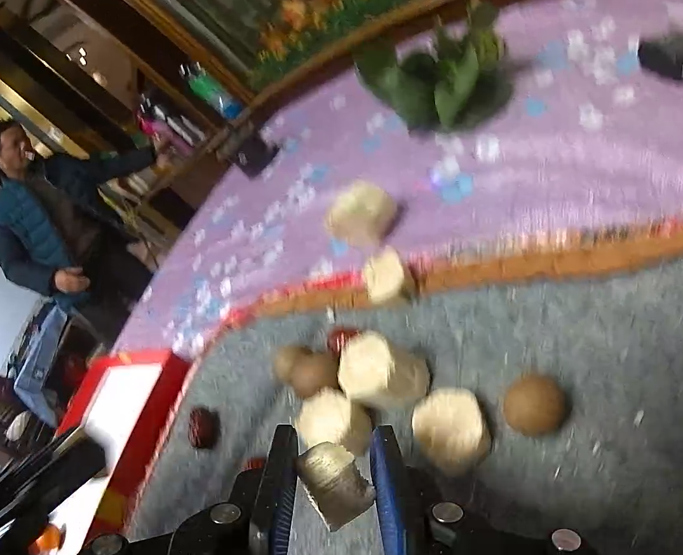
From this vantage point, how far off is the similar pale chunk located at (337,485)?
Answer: 10 cm
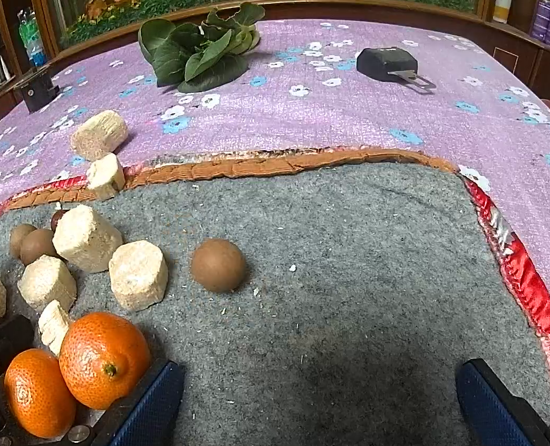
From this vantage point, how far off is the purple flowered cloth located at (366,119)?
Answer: 22 cm
